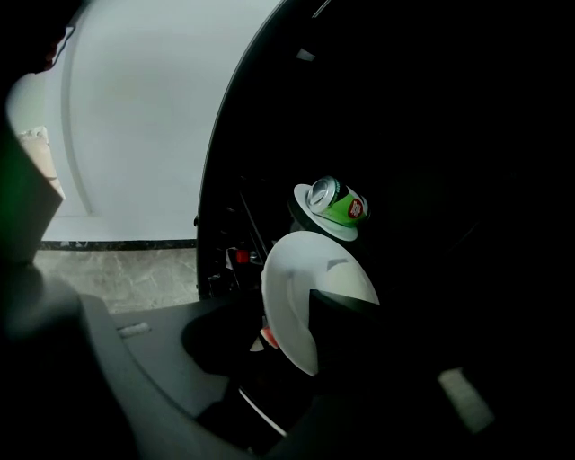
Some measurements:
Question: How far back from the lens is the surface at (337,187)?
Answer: approx. 193 millimeters

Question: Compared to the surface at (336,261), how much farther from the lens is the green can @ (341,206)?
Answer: approx. 51 millimeters

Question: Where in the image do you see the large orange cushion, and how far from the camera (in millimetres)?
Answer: not visible

